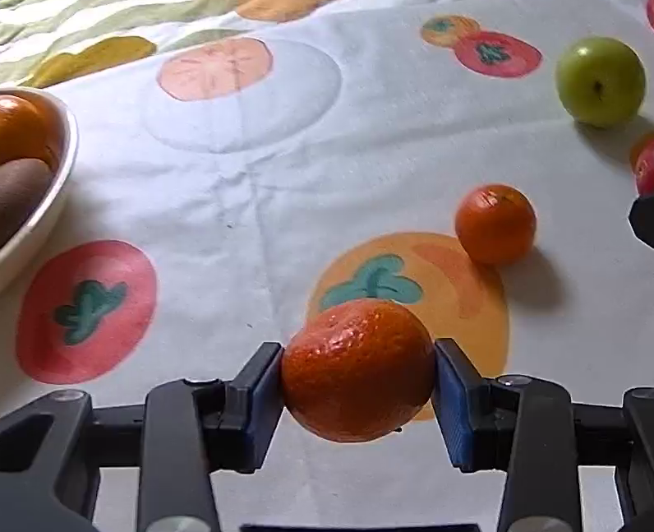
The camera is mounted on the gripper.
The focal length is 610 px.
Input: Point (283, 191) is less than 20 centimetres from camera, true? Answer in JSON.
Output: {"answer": false}
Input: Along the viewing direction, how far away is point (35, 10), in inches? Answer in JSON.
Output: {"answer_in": 37.9}
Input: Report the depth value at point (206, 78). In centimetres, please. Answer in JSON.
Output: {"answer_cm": 39.7}
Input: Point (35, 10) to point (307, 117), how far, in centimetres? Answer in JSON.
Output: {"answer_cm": 88.3}
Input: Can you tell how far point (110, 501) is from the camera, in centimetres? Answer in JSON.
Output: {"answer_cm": 22.0}
